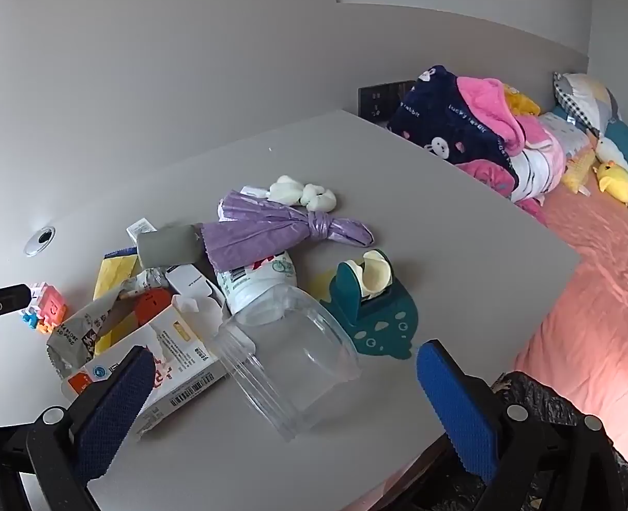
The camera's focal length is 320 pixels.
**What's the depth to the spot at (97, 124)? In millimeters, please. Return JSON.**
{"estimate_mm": 350}

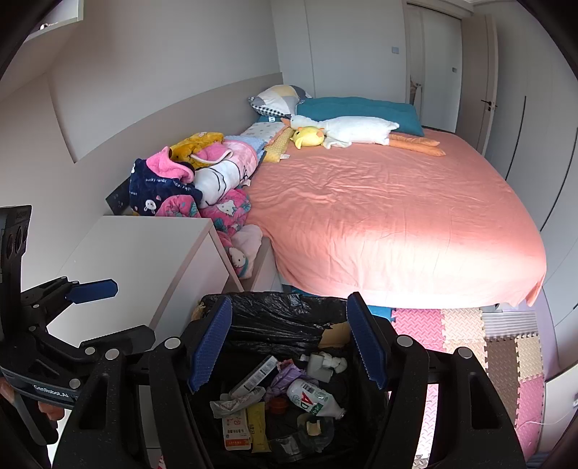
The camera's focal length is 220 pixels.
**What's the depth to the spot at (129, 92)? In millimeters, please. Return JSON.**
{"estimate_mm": 538}

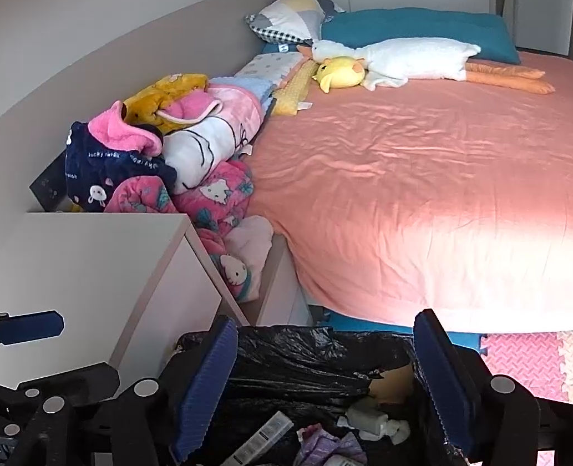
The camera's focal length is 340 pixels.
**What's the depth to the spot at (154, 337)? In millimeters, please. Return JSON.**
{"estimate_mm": 390}

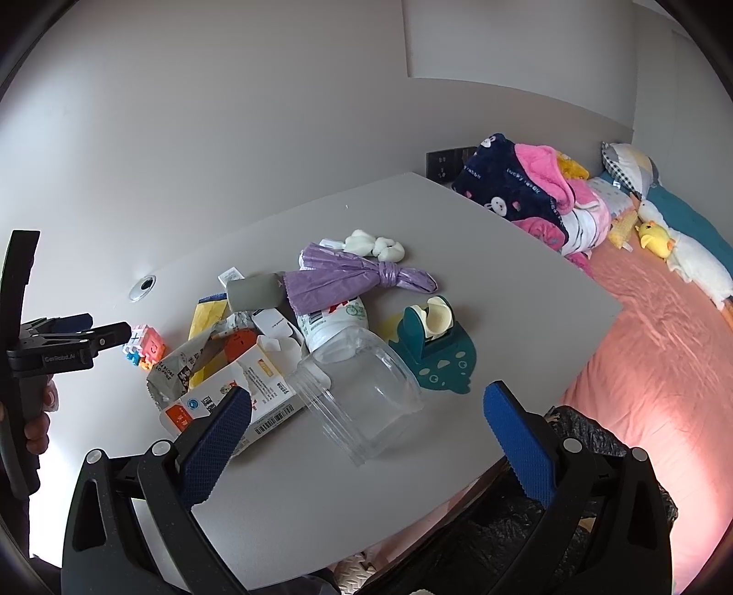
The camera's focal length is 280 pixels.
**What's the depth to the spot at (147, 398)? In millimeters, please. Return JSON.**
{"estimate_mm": 239}

